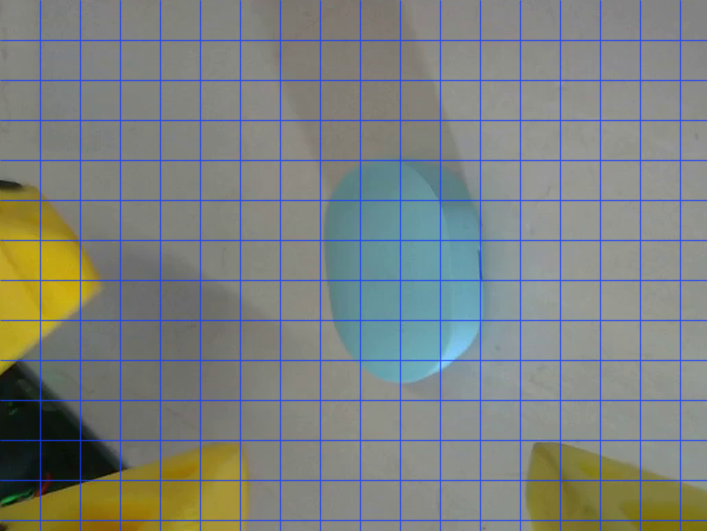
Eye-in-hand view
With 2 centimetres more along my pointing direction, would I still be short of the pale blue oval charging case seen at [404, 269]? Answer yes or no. Yes.
